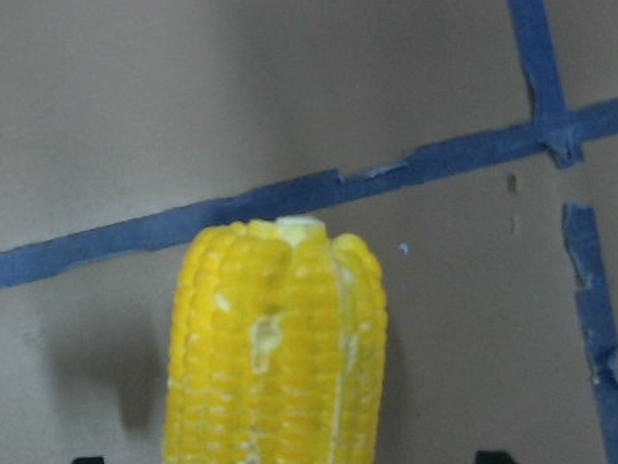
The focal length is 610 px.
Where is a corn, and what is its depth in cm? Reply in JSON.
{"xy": [280, 334], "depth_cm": 13.3}
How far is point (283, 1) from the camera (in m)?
0.168
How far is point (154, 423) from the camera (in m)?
0.177
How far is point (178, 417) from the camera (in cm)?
14.4
